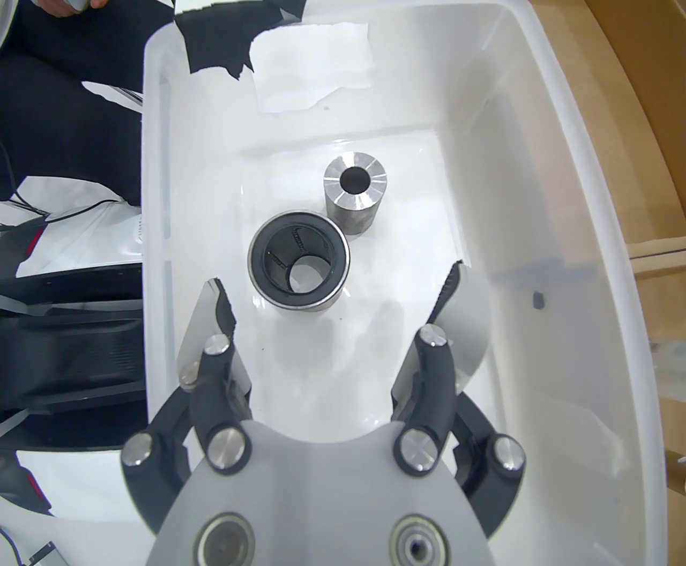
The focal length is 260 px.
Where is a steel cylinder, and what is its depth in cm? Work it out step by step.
Position in the image: (355, 199)
Edge pixels: (322, 180), (380, 203)
Apparent size = √((380 − 322)² + (203 − 180)²) = 62 px
True size ≈ 3.7 cm
Depth = focal length × true size / apparent size = 260 × 3.7 / 62 = 15.5 cm
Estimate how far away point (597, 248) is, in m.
0.10
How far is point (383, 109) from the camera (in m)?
0.19
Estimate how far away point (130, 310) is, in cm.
56.0
